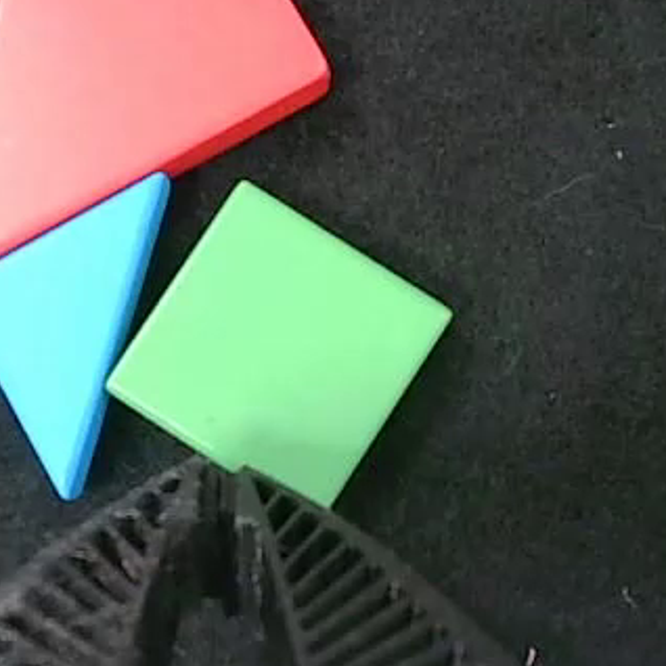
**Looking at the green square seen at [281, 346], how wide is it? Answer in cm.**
I'd say 3.4 centimetres.

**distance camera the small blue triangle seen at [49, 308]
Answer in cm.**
It's about 13.0 centimetres away.

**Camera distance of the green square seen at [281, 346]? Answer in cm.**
Maybe 12.8 centimetres.

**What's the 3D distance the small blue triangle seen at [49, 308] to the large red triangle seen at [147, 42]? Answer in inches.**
It comes to 1.6 inches.

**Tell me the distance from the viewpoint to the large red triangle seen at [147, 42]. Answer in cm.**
Close to 13.3 centimetres.

